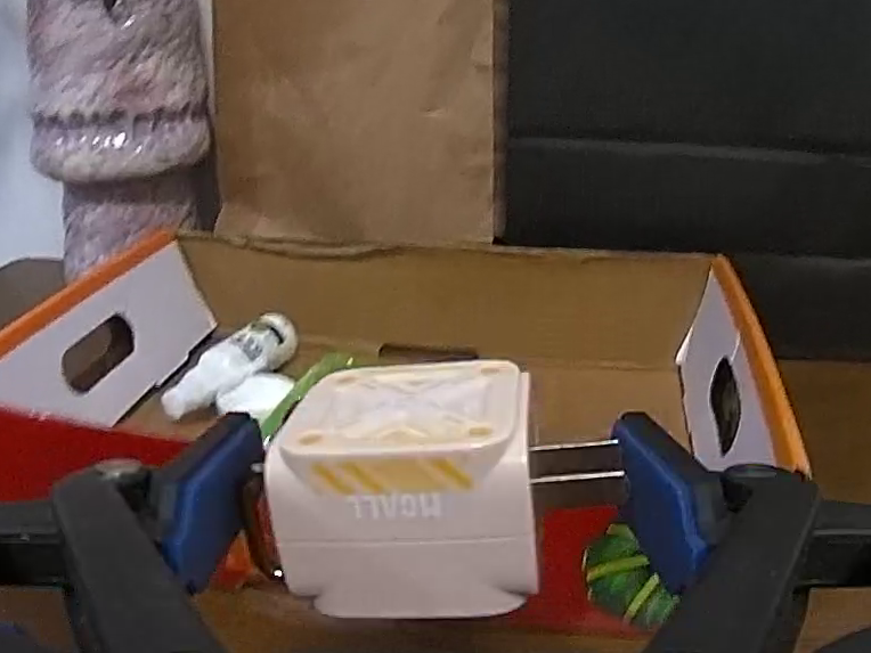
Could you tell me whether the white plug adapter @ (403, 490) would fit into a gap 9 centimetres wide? yes
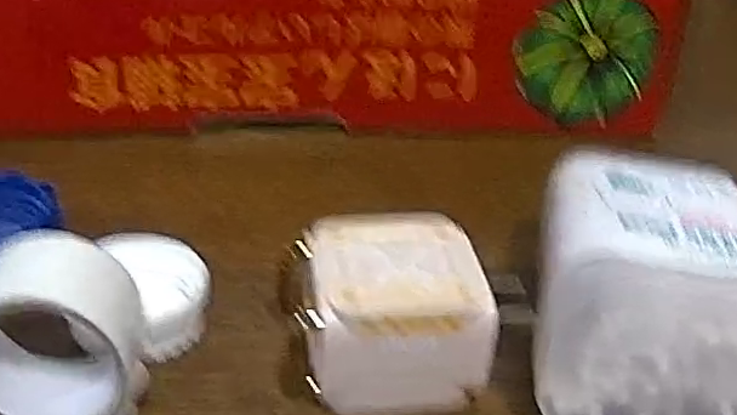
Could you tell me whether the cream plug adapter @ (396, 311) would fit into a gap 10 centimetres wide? yes
